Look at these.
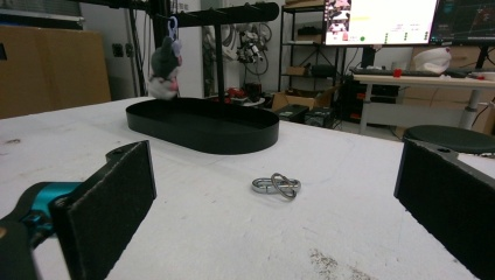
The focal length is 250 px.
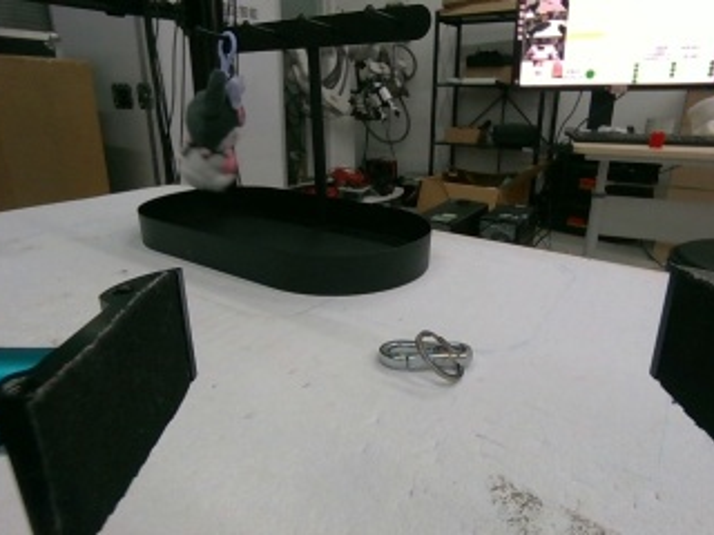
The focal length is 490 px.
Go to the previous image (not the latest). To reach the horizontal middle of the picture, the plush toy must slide right.
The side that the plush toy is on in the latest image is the left.
